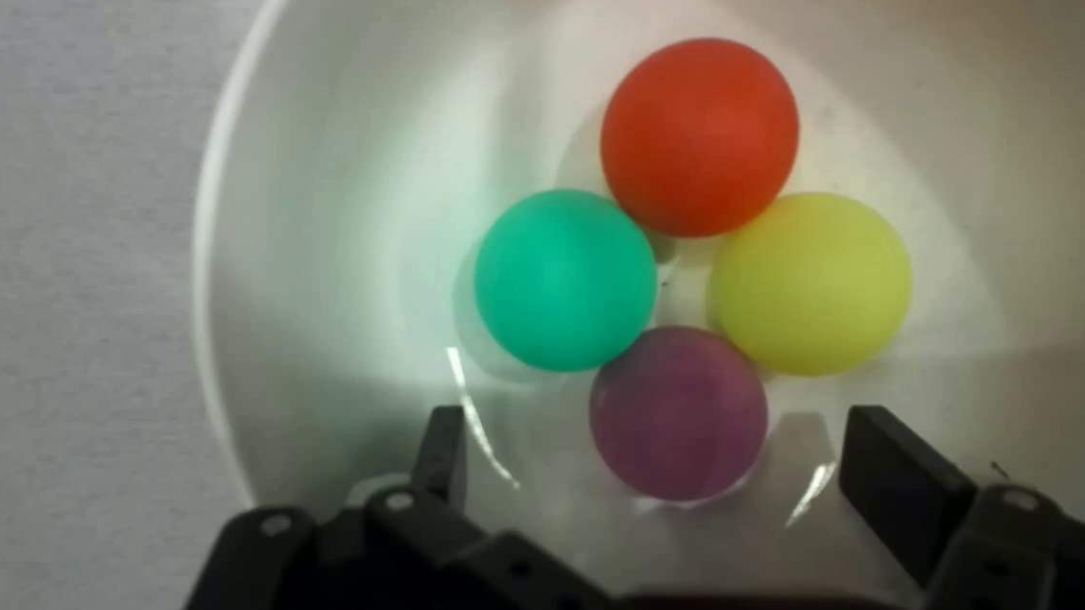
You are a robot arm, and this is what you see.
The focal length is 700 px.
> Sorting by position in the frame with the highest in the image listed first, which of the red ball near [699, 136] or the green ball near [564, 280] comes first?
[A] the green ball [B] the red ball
B
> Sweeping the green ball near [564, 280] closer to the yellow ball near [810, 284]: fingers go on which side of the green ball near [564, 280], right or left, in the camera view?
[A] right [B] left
B
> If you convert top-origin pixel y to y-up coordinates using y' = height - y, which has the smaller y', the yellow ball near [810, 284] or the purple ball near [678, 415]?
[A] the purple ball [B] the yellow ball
A
